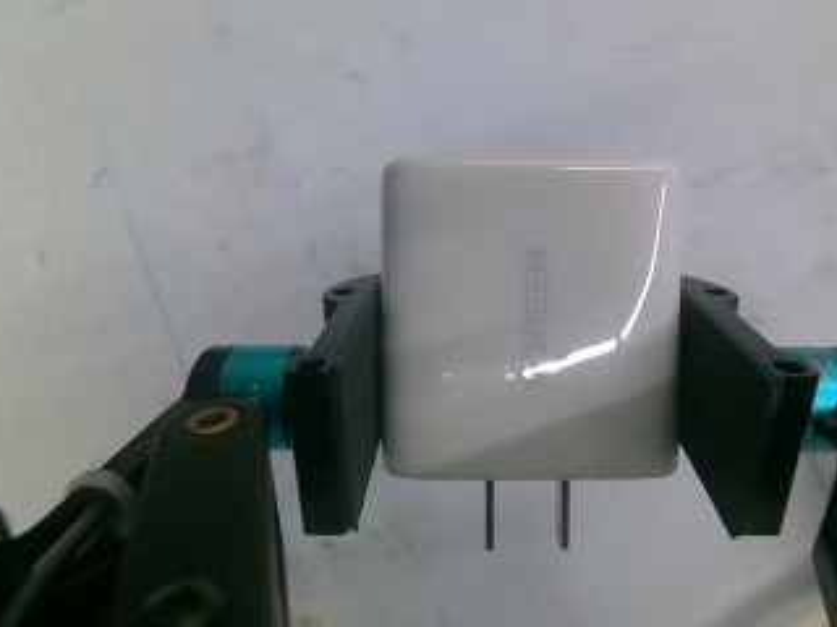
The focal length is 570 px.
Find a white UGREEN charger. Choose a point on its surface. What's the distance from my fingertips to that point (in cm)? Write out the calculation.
Where the fingertips would meet: at (525, 346), depth ≈ 11.2 cm
White UGREEN charger: at (532, 273), depth ≈ 9.2 cm
Ahead = object depth - fingertip depth = 9.2 - 11.2 = -2.0 cm
Right of the fingertips ≈ -0.1 cm
Down from the fingertips ≈ -1.3 cm
Distance = √(ahead² + right² + down²) = √((-2.0)² + (-0.1)² + (-1.3)²) = 2.4 cm
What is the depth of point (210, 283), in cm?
18.5
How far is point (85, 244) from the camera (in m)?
0.19
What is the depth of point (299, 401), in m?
0.08
